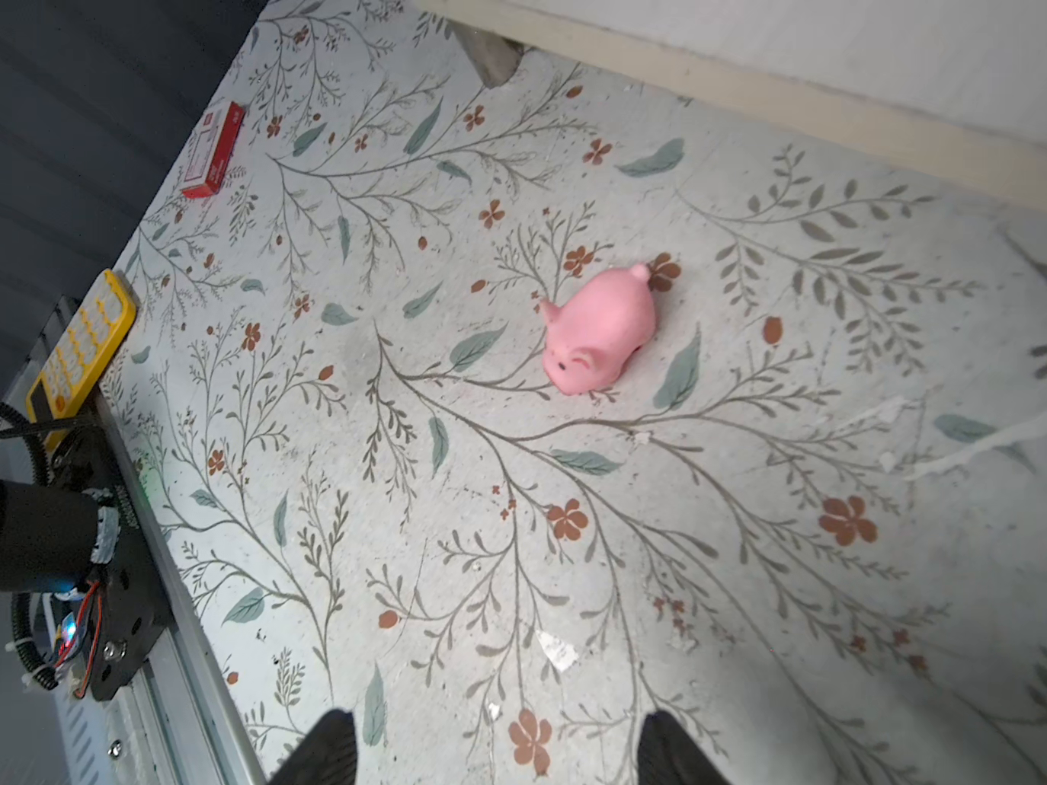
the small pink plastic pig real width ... 3.9 centimetres
